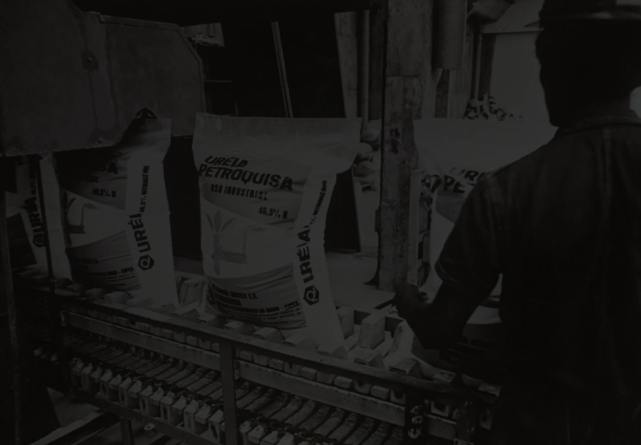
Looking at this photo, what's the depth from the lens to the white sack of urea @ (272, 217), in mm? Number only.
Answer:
2425
